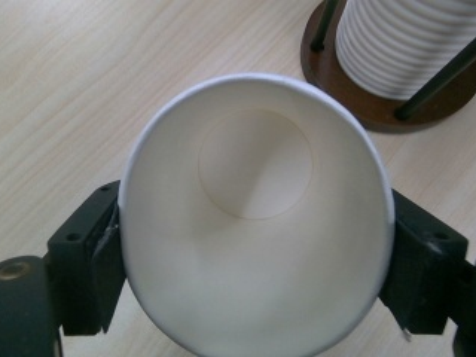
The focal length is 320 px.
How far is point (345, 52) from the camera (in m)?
0.18
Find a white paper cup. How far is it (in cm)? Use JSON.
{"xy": [256, 204], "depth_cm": 12.1}
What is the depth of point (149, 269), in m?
0.09
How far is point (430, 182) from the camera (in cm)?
18.3
